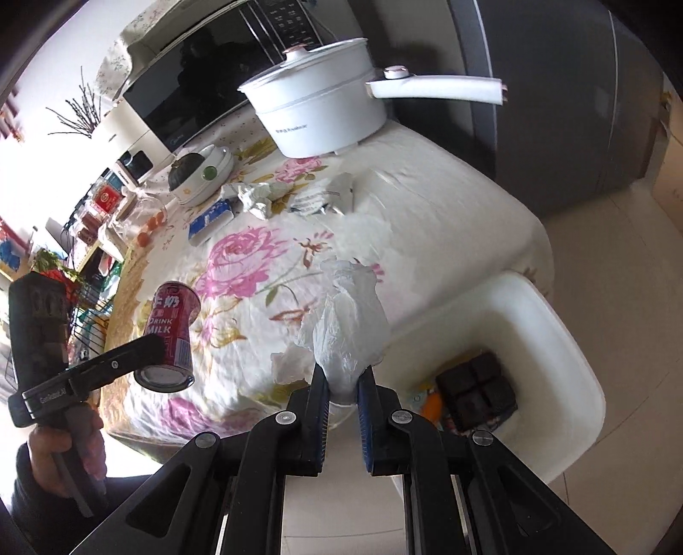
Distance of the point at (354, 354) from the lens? 10.4 centimetres
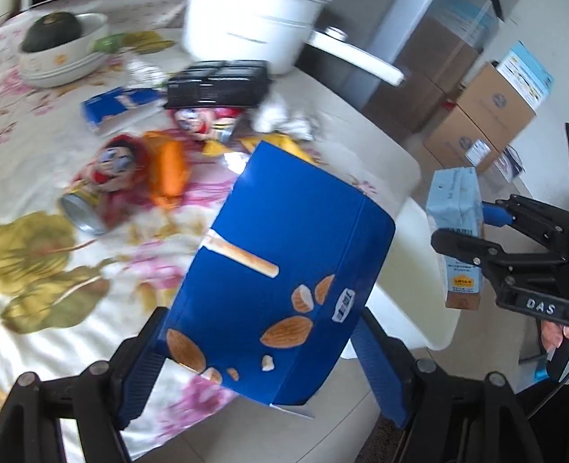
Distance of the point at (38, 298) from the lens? 14.9 centimetres
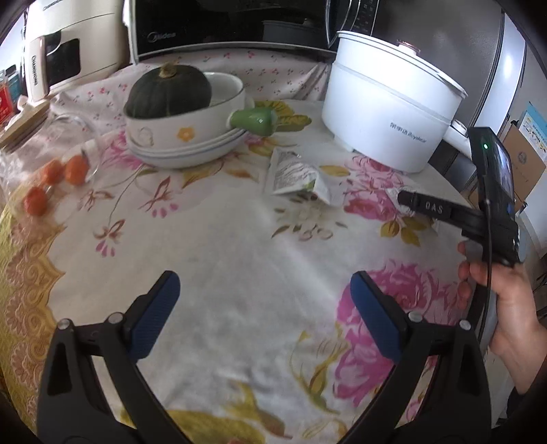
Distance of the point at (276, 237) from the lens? 18.4 centimetres
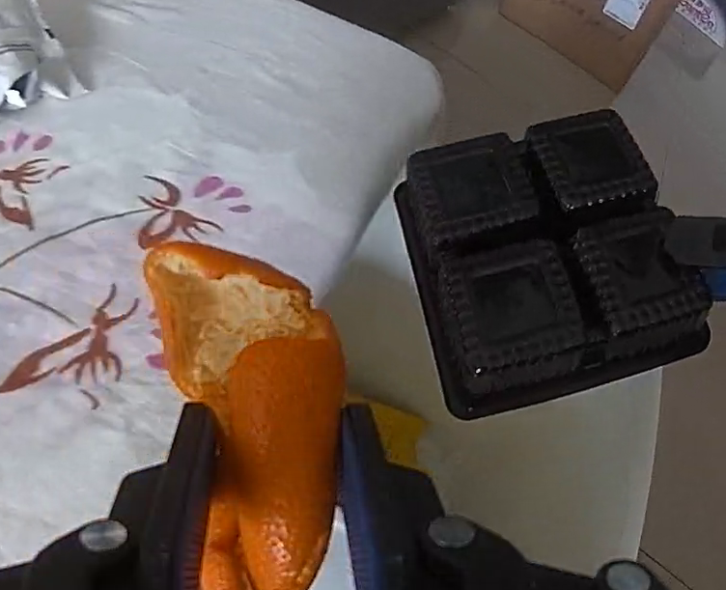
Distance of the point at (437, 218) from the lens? 22.8 centimetres
